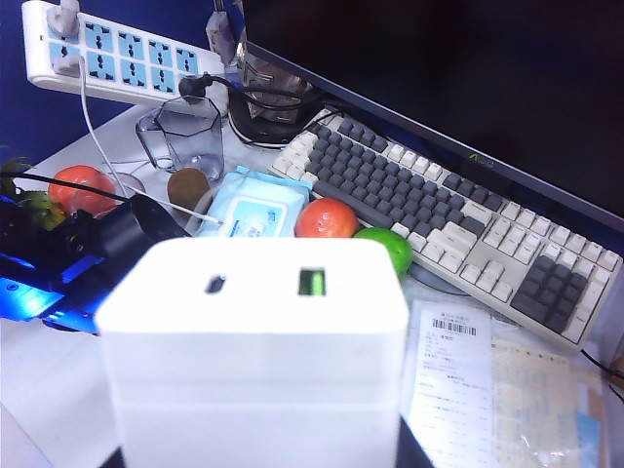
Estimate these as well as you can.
> From the camera's point of view, which is nearer: the keyboard at (458, 219) or pixel (212, 24)?
keyboard at (458, 219)
> How much is the distance from the keyboard at (458, 219) to pixel (84, 285), in mm?
426
> am i right that pixel (84, 285) is further from camera than the power strip at (128, 58)
Reply YES or NO.
NO.
> Pixel (29, 141) — depth, in mm?
632
